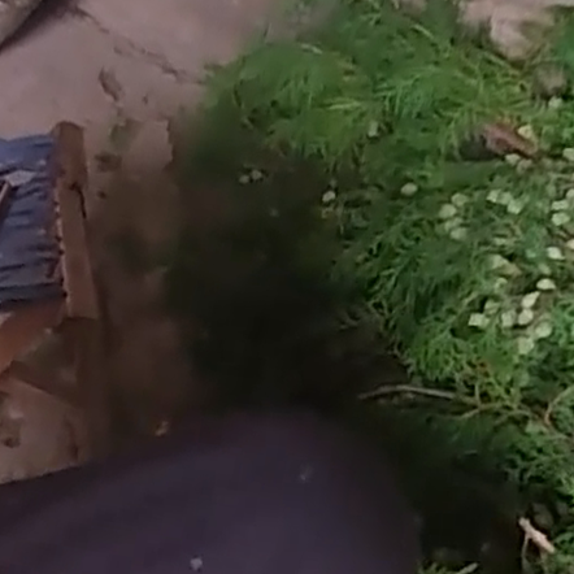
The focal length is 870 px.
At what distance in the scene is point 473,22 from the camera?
1.072 m

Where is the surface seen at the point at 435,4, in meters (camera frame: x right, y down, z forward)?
(0.180, -0.343, 1.057)

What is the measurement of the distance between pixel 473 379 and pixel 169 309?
376 millimetres

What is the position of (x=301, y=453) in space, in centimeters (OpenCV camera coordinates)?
(0.6, 6.4, 33.5)

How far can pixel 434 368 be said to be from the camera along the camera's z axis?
2.422 ft

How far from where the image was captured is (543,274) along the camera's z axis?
0.723m

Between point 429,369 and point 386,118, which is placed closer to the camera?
point 429,369

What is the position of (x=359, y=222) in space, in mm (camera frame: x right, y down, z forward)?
(69, -62, 835)

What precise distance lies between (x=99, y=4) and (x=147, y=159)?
0.358 meters

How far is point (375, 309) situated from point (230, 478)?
0.492 meters

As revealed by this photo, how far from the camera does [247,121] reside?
116.2 cm

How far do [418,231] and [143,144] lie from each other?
52.0 cm

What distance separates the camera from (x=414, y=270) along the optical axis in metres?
0.771

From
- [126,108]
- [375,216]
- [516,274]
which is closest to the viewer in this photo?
[516,274]

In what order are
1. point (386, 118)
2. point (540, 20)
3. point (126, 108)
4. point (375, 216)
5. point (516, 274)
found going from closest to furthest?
1. point (516, 274)
2. point (375, 216)
3. point (386, 118)
4. point (540, 20)
5. point (126, 108)

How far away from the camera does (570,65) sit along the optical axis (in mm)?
1018

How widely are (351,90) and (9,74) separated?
24.77 inches

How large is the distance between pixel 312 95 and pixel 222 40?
394mm

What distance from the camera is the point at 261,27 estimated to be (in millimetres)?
1220

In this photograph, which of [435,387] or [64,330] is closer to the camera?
[435,387]

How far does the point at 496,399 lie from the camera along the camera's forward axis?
0.754 m

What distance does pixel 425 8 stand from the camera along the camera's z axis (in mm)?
1073

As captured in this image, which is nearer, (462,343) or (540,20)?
(462,343)
